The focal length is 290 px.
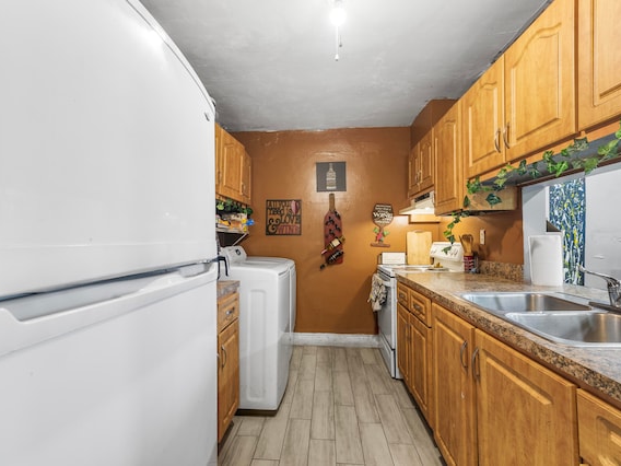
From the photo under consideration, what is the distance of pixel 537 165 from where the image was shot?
1425mm

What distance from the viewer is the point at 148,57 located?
0.62 metres

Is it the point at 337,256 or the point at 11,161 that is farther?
the point at 337,256

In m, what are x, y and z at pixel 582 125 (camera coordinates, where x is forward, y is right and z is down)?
(1.09, 0.98, -0.39)

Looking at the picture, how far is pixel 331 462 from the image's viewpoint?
5.21 ft

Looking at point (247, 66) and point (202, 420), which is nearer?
point (202, 420)

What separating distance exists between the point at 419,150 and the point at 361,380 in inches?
84.9

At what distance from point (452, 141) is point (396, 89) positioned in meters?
0.80

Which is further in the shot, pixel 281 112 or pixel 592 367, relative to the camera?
pixel 281 112

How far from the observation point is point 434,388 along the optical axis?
5.37 ft

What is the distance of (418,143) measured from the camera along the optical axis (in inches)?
115

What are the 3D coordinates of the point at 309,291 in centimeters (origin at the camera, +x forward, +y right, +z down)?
(336, -1, 67)

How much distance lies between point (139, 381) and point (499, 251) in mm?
2294

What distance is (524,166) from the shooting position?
140 cm

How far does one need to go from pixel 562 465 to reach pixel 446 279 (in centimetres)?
134

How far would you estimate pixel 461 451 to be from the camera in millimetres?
1275

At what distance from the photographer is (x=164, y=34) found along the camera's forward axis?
682mm

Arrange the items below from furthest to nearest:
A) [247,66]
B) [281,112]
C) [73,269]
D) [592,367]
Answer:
[281,112]
[247,66]
[592,367]
[73,269]

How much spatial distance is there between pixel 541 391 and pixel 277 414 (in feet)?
5.47

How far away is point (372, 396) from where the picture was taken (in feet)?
7.32

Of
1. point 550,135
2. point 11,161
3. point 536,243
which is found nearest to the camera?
point 11,161

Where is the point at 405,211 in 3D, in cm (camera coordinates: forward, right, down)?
(312, 99, -23)

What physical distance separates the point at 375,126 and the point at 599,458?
320 cm
